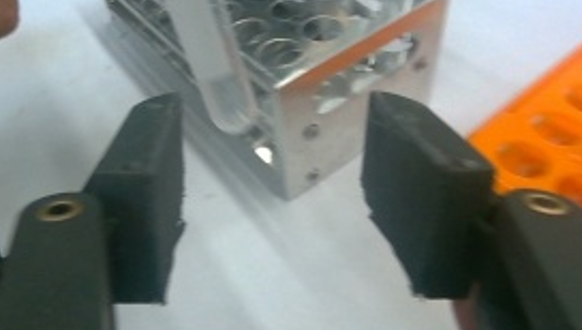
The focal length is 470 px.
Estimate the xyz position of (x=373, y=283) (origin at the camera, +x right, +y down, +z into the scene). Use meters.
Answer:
(0.034, 0.050, 0.207)

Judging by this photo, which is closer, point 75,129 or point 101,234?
point 101,234

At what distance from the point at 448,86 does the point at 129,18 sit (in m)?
0.22

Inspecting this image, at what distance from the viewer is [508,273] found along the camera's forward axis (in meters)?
0.07

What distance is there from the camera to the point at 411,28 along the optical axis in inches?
8.54

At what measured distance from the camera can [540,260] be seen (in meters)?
0.06

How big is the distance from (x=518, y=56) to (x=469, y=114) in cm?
6.1

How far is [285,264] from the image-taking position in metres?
0.21

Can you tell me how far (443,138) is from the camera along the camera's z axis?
0.09 meters

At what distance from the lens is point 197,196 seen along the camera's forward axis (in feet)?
0.80

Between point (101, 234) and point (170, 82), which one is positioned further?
point (170, 82)

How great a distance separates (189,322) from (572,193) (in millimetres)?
155

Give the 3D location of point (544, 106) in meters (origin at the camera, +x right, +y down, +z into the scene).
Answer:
(0.101, -0.024, 0.197)

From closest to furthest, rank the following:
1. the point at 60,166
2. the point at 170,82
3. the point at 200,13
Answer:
the point at 200,13 < the point at 60,166 < the point at 170,82

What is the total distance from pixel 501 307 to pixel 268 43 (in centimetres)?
15.2

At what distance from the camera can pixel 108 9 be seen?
0.36 metres

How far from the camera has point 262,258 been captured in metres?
0.22

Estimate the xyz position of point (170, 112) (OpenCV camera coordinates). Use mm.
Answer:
(-26, -11, 98)

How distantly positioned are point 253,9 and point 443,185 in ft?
0.54

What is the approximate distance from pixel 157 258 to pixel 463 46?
276mm

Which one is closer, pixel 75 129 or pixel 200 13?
pixel 200 13

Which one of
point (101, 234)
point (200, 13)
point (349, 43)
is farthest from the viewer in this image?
point (349, 43)

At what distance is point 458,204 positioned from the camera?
0.08 metres
